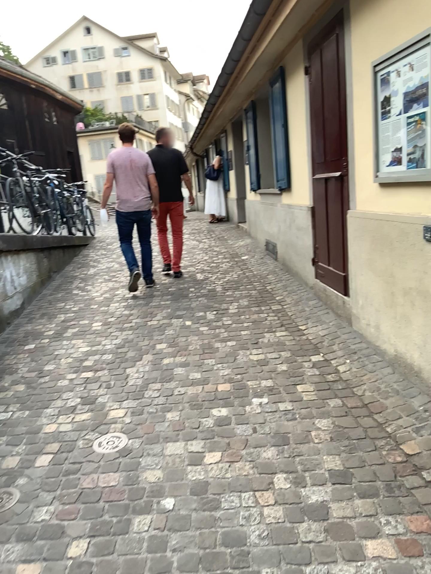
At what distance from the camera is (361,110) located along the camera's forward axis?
3170mm

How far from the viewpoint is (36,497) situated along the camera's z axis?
220 centimetres

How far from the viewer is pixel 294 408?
2.79 meters

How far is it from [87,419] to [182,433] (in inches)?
24.3

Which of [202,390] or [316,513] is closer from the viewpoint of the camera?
[316,513]

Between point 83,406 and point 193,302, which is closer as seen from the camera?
point 83,406

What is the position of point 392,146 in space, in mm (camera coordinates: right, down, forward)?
(1016, -804, 2756)

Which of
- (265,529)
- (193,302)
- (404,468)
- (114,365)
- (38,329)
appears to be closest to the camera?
(265,529)

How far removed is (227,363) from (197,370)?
23 centimetres

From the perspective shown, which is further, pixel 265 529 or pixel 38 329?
pixel 38 329

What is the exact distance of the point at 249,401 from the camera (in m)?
2.91

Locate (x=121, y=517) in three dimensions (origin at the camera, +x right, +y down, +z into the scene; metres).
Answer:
(-0.40, 0.99, 2.04)

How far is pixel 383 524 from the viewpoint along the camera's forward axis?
74.6 inches

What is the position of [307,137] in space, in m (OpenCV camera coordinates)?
(0.87, -1.42, 4.56)

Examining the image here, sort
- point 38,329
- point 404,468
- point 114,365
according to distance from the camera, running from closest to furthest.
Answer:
point 404,468 → point 114,365 → point 38,329

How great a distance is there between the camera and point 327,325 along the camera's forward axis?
13.0ft

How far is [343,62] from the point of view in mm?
3389

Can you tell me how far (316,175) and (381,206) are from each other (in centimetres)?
126

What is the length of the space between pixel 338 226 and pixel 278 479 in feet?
7.17

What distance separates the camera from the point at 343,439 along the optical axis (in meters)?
2.45

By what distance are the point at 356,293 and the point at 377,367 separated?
0.67 metres

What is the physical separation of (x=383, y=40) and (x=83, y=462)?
9.43 feet

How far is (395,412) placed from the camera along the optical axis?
2.62 metres
